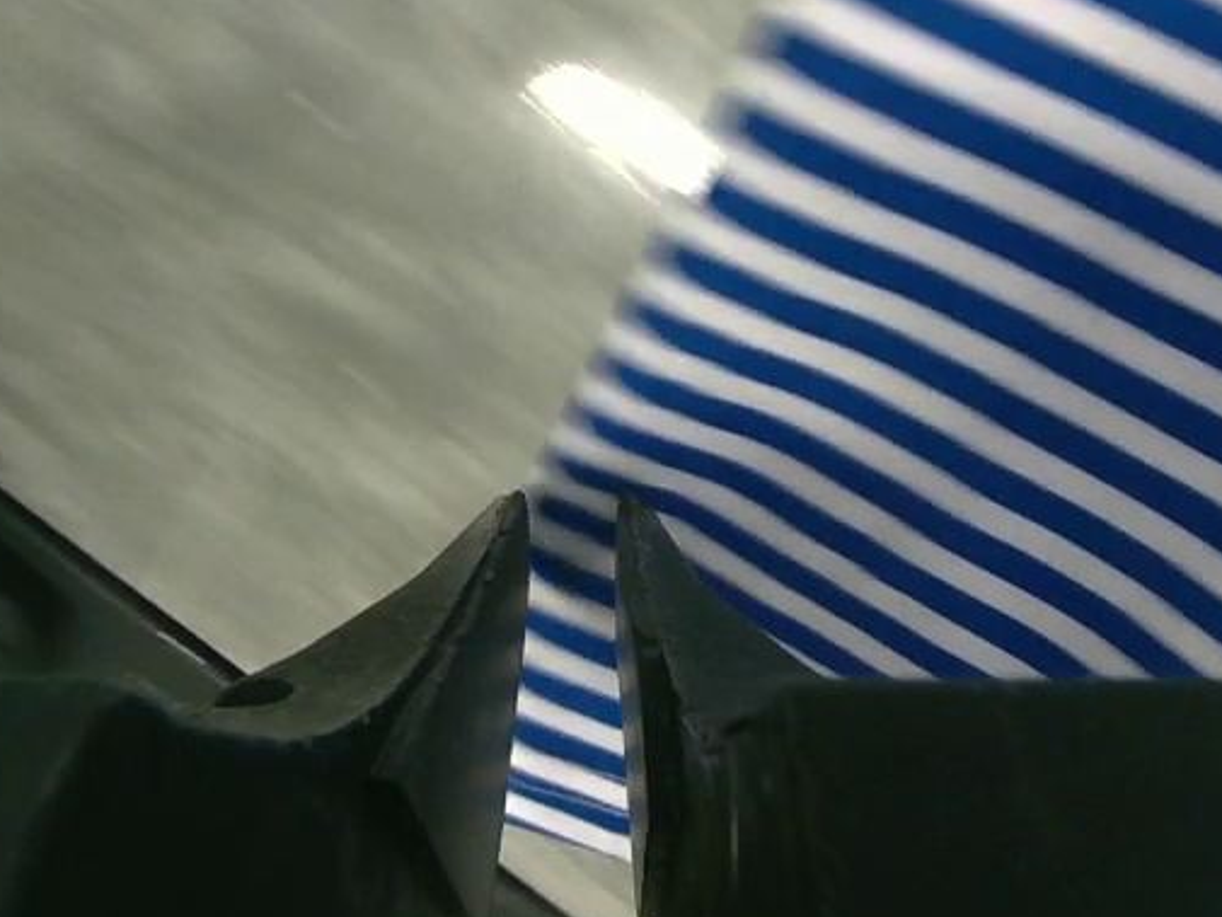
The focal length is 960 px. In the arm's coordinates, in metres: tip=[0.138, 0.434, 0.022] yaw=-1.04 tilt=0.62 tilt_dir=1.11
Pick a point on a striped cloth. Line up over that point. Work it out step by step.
Striped cloth: at (978, 383)
Spot straight below the gripper: (586, 499)
Gap right in the image ≈ 0.057 m
Gap up in the image ≈ 0.028 m
Image right, in the arm's axes = (cos(yaw), sin(yaw)) = (cos(-1.04), sin(-1.04)) = (0.506, -0.862)
Image up, in the arm's axes = (-sin(yaw), cos(yaw)) = (0.862, 0.506)
Move = gap right · image right + gap up · image up = 0.057 · (0.506, -0.862) + 0.028 · (0.862, 0.506) = (0.053, -0.035) m
Goal = tip + move = (0.138, 0.434) + (0.053, -0.035) = (0.191, 0.399) m
Length of the move = √(0.053² + (-0.035)²) = 0.064 m
Lined up to begin with (within 0.02 m)? 0.064 ≥ 0.02, so no
